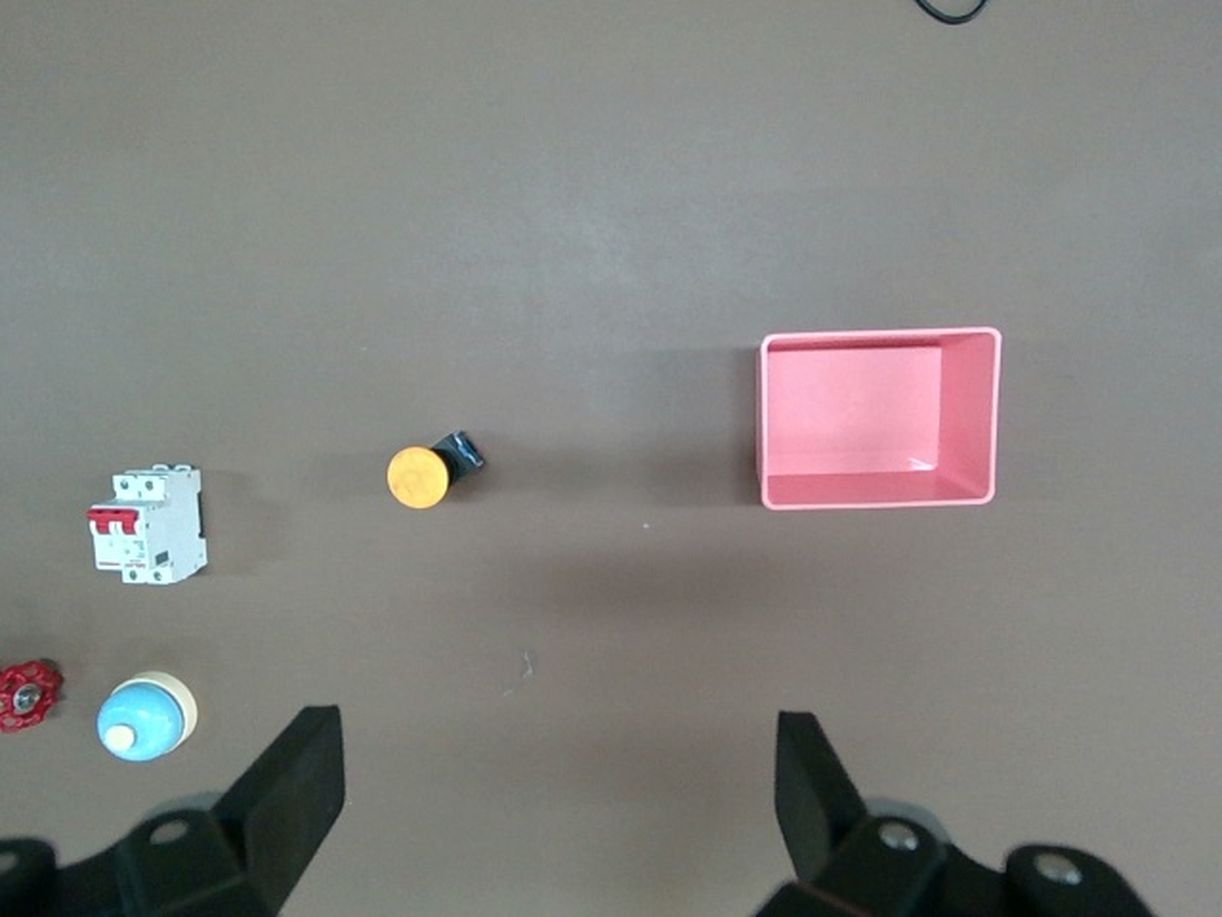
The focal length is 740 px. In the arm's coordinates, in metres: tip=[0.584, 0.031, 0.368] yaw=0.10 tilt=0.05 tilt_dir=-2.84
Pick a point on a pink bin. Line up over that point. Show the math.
Pink bin: pixel (875, 419)
Where the gripper would land: (619, 479)
Gap right in the picture ~ 0.180 m
Gap up in the picture ~ 0.042 m
Picture right, in the arm's axes = (cos(yaw), sin(yaw)) = (cos(0.10), sin(0.10)) = (0.995, 0.100)
Picture up, in the arm's axes = (-sin(yaw), cos(yaw)) = (-0.100, 0.995)
Move = gap right * picture right + gap up * picture up = 0.180 * (0.995, 0.100) + 0.042 * (-0.100, 0.995) = (0.175, 0.060) m
New position = tip + move = (0.584, 0.031) + (0.175, 0.060) = (0.759, 0.091) m
Distance to move = sqrt(0.175**2 + 0.060**2) = 0.185 m
Lined up to begin with (within 0.02 m)? 0.185 >= 0.02, so no
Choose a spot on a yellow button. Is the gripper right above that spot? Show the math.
Yellow button: pixel (417, 476)
Where the gripper would land: (619, 479)
Gap right in the picture ~ -0.122 m
Gap up in the picture ~ 0.015 m
Picture right, in the arm's axes = (cos(yaw), sin(yaw)) = (cos(0.10), sin(0.10)) = (0.995, 0.100)
Picture up, in the arm's axes = (-sin(yaw), cos(yaw)) = (-0.100, 0.995)
Move = gap right * picture right + gap up * picture up = -0.122 * (0.995, 0.100) + 0.015 * (-0.100, 0.995) = (-0.123, 0.003) m
New position = tip + move = (0.584, 0.031) + (-0.123, 0.003) = (0.461, 0.034) m
Distance to move = sqrt((-0.123)**2 + 0.003**2) = 0.123 m
Lined up (within 0.02 m)? 0.123 >= 0.02, so no
